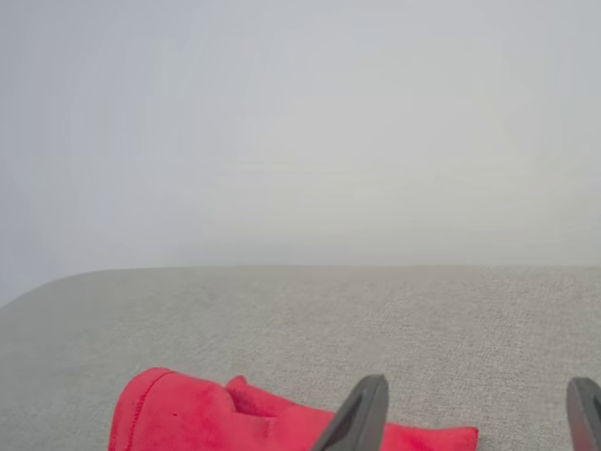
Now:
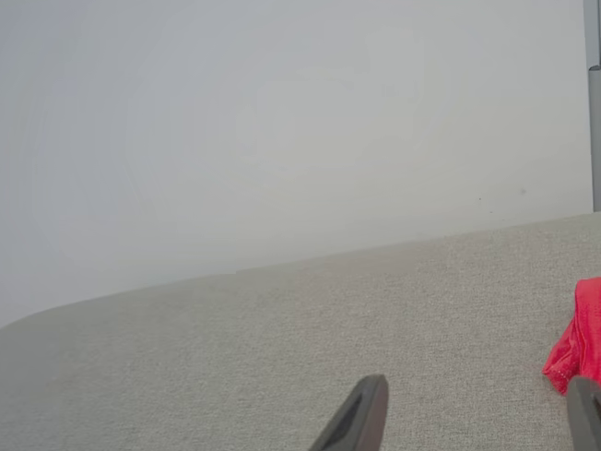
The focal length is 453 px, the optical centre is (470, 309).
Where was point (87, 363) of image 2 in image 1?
[102, 353]
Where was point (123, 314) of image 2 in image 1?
[153, 299]
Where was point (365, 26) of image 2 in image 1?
[453, 12]
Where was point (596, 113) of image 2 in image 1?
out of view
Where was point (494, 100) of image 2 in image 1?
[589, 112]
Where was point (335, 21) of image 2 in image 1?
[421, 3]
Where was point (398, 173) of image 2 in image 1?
[466, 180]
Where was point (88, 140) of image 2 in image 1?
[153, 103]
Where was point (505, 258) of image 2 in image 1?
[575, 316]
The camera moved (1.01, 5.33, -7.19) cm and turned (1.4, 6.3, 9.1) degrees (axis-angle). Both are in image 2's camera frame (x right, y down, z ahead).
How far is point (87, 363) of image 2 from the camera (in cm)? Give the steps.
In image 1: (102, 353)
Lens distortion: too large to triangulate
Depth ≈ 44.3 cm
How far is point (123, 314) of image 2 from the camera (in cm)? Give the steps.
In image 1: (153, 299)
Lens distortion: too large to triangulate
Depth ≈ 52.2 cm
